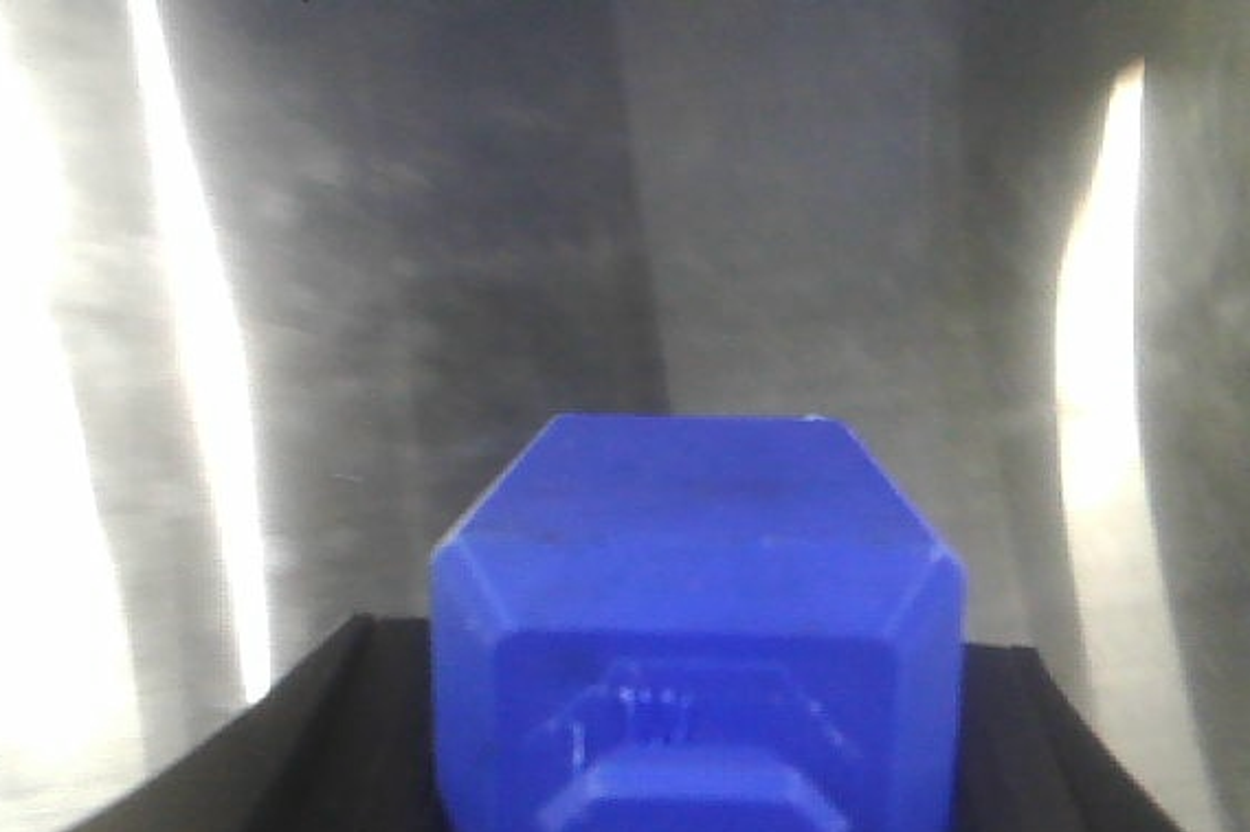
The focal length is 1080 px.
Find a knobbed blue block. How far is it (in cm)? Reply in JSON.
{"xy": [699, 613], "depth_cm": 8.3}
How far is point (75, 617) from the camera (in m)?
0.256
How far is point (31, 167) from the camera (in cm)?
27.0
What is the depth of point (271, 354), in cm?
27.2
